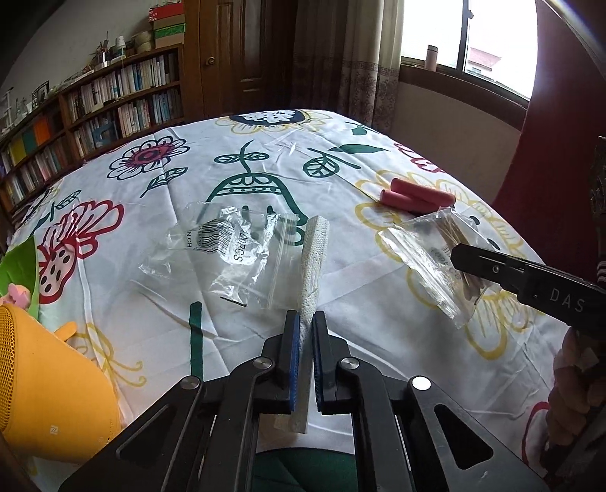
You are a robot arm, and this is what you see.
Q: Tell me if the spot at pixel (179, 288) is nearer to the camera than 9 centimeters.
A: no
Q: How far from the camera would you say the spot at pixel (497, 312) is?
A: ~14.5 centimeters
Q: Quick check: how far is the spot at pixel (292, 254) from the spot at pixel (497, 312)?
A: ~18.5 centimeters
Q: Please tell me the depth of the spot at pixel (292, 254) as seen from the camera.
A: ~17.1 centimeters
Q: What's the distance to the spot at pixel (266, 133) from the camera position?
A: ~34.3 centimeters
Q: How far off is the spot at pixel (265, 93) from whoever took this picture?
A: ~145.1 centimeters
